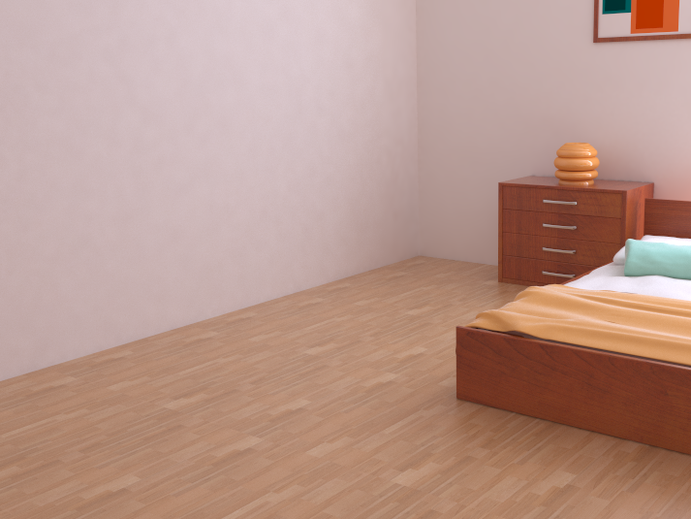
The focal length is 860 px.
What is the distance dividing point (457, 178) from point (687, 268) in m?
2.19

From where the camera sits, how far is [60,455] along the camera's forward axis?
303 cm

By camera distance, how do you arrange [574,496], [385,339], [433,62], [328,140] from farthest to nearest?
[433,62]
[328,140]
[385,339]
[574,496]

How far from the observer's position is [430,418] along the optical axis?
3.21 metres

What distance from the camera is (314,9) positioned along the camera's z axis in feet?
16.6

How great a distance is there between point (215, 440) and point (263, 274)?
196 centimetres

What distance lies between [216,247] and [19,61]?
1.42 m

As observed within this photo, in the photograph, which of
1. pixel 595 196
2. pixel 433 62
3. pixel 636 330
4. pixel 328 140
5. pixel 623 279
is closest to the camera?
pixel 636 330

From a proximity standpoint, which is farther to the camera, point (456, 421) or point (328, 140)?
point (328, 140)

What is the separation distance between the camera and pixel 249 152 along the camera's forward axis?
4.78 m

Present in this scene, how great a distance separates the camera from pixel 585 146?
16.1 feet

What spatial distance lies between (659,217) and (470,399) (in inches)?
79.5

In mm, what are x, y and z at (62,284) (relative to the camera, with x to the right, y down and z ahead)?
(-1283, 113, 3988)

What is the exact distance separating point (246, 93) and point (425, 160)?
169cm

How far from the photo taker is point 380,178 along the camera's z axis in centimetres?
571

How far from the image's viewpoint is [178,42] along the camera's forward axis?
14.2ft

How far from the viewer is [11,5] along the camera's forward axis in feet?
12.0

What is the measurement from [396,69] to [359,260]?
4.29 ft

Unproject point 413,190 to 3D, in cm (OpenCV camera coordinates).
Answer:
(48, -48, 602)

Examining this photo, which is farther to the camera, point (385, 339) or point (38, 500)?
point (385, 339)

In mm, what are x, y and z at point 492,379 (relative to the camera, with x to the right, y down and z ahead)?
(564, 459, 3268)

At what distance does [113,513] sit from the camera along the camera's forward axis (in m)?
2.61
